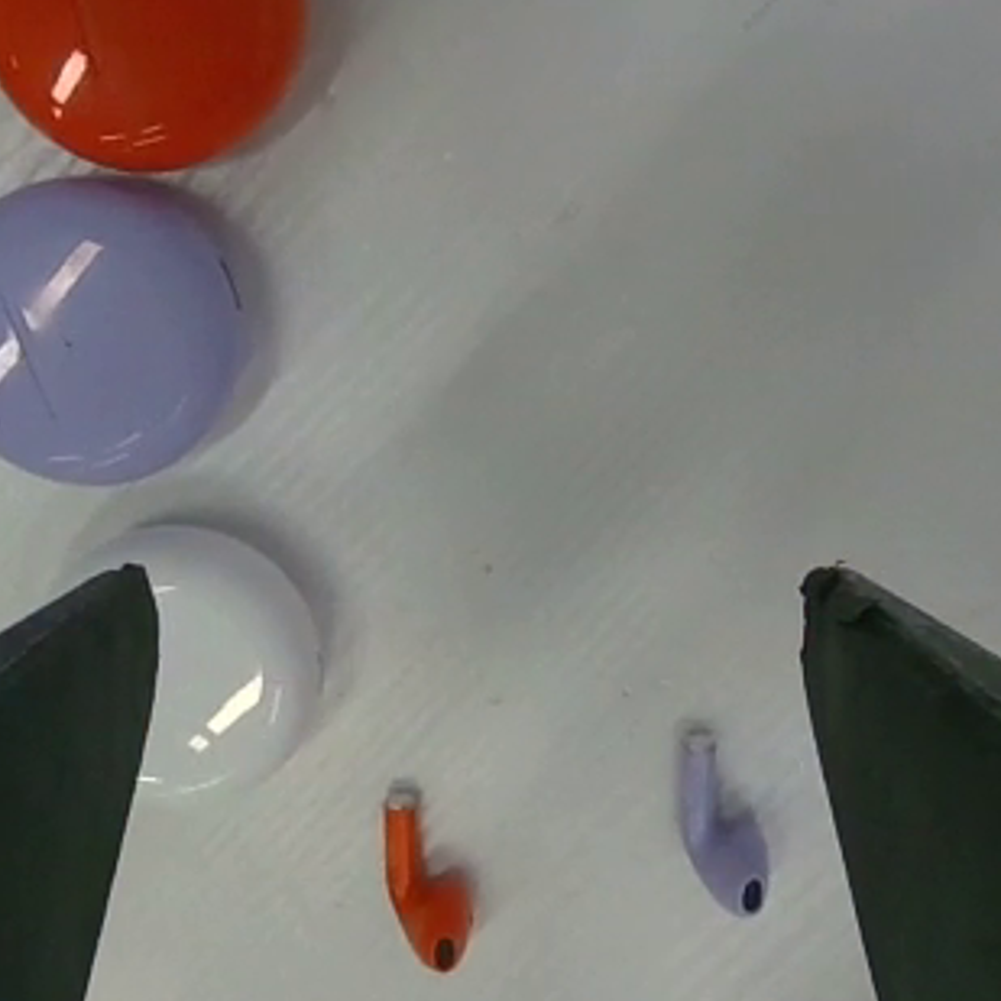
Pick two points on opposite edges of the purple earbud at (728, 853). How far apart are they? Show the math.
True span ~ 3.0 cm
Opposite edges: (680, 752), (757, 912)
Apparent span = sqrt((757 - 680)**2 + (912 - 752)**2) = 178 px
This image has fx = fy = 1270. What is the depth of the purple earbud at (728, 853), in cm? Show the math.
Distance = focal length * true span / apparent span = 1270 * 3.0 / 178 = 21.4 cm
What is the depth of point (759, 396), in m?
0.214
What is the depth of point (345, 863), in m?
0.236
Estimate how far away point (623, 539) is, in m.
0.220
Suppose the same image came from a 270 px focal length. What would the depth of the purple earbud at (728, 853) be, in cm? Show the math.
Distance = focal length * true span / apparent span = 270 * 3.0 / 178 = 4.6 cm
